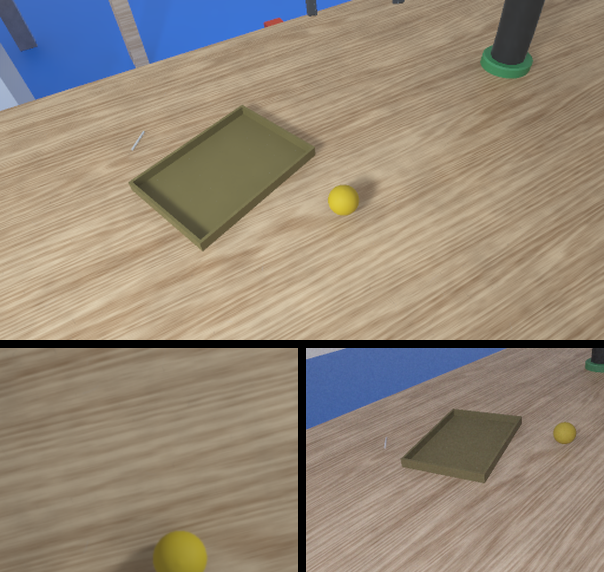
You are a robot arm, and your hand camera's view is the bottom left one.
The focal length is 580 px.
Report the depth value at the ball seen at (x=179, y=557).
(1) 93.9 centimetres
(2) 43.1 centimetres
2
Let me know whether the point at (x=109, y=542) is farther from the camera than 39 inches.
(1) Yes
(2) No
2
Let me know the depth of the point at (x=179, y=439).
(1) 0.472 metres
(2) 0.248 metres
1
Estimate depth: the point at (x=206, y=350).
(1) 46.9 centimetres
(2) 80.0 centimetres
1
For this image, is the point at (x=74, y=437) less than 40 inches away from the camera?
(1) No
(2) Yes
2
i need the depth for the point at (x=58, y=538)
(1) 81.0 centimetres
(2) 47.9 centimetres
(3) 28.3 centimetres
2
